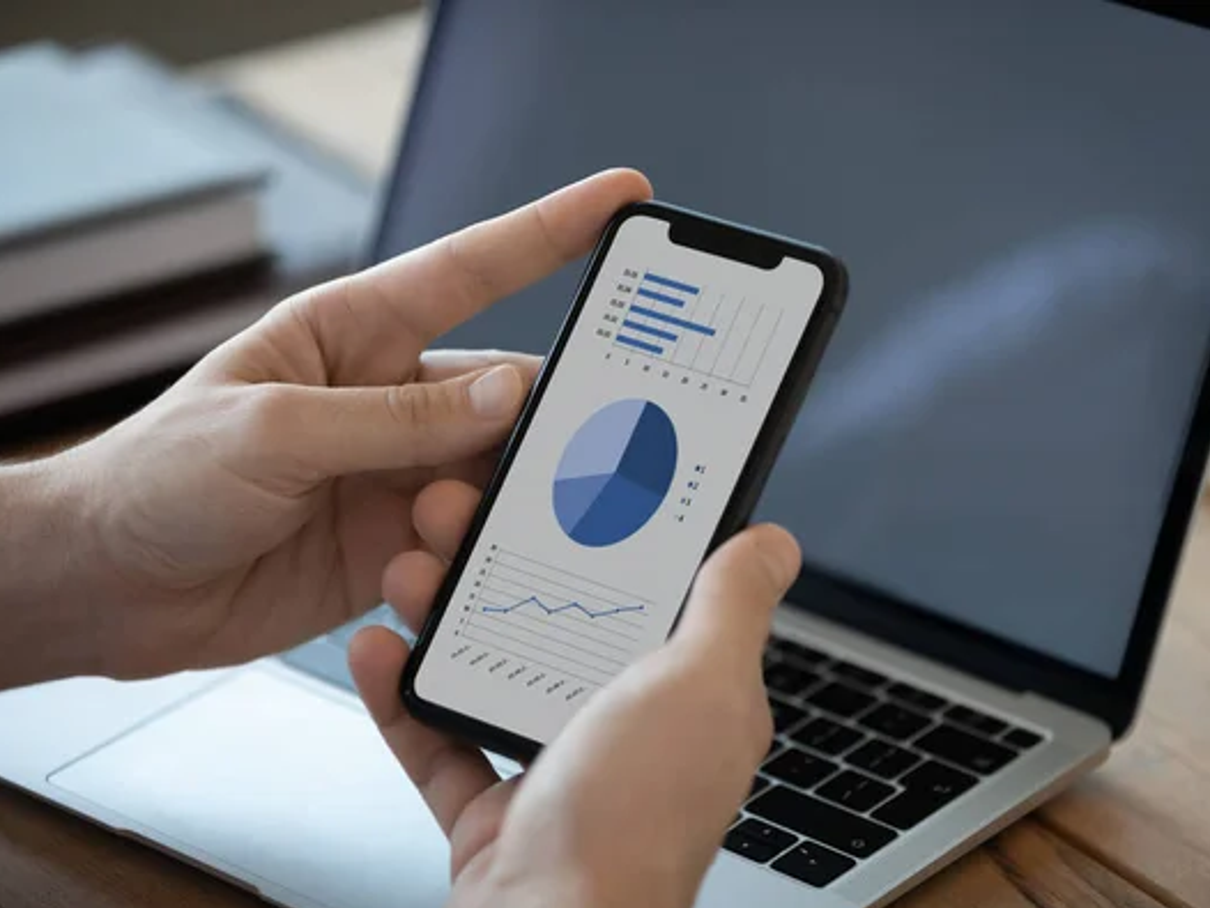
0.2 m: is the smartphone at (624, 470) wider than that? No.
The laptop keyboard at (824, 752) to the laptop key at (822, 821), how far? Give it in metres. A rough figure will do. ~0.03 m
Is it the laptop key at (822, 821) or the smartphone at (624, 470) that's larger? The smartphone, I'd say.
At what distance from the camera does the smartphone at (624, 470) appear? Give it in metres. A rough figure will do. Somewhere near 0.71 m.
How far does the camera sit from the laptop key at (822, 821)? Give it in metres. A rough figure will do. It's 0.72 m away.
